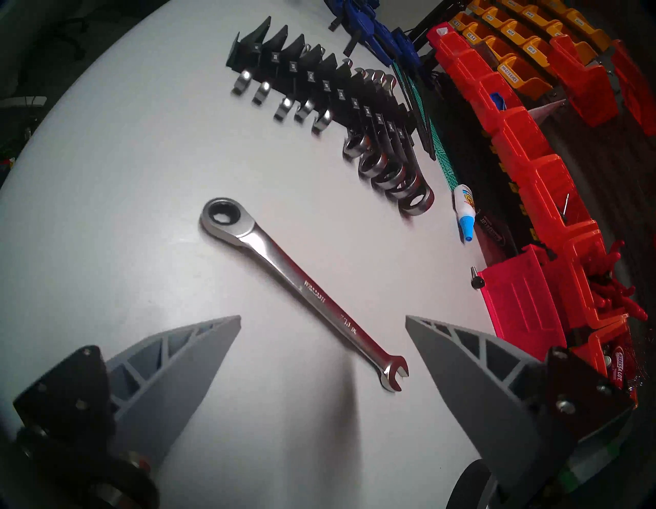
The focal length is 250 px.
[INFO] camera range to the slim chrome wrench @ 306,287: 14.0 centimetres
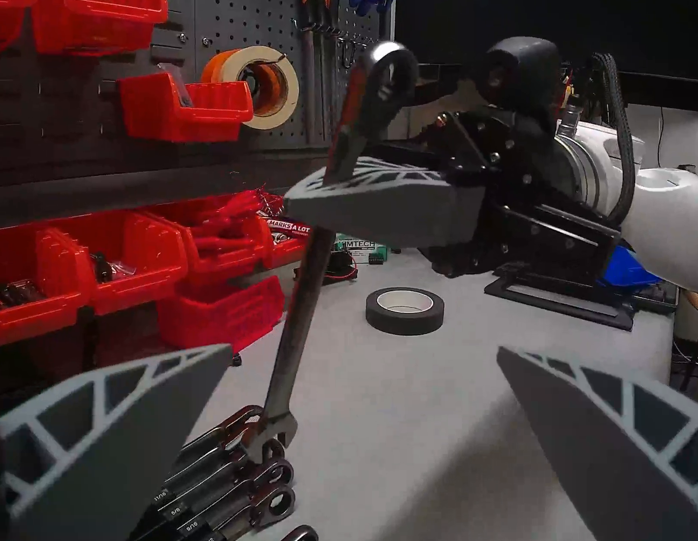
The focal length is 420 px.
[INFO] camera range to pixel 654,108: 181.3 centimetres
